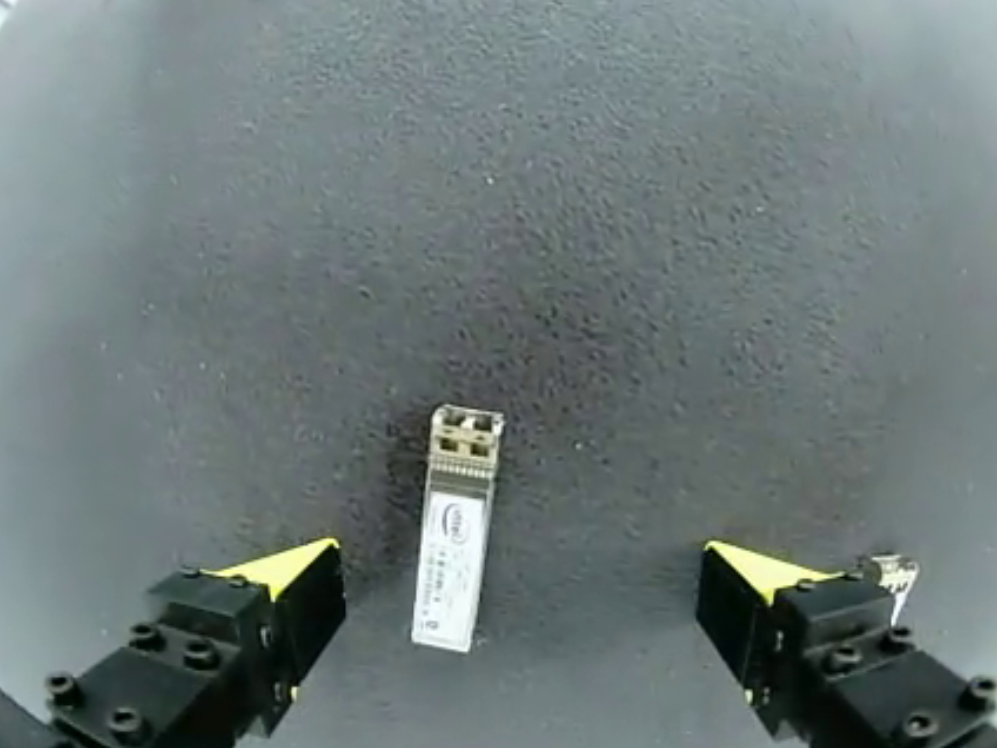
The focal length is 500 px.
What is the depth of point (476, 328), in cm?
10.8
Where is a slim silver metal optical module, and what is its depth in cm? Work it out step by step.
Pixel: (462, 433)
Edges: (421, 524), (486, 533)
Size in the image = sqrt((486 - 421)^2 + (533 - 524)^2) = 66 px
Actual size: about 1.4 cm
Distance = focal length * actual size / size in the image = 500 * 1.4 / 66 = 10.6 cm
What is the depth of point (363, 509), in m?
0.11
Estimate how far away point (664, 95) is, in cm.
10.5
